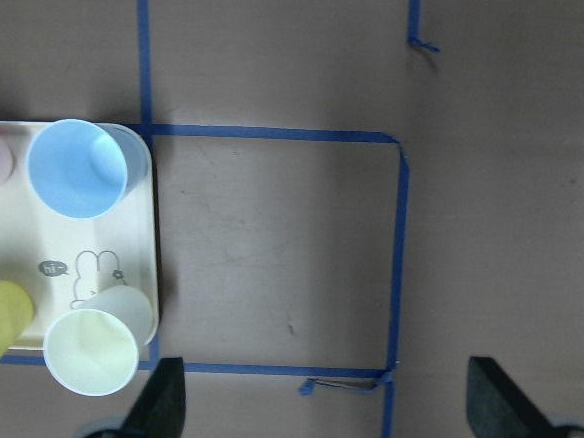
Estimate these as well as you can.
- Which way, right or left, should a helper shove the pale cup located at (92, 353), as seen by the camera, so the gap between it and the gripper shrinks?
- Right
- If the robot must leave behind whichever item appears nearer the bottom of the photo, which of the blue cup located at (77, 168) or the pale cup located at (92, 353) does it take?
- The blue cup
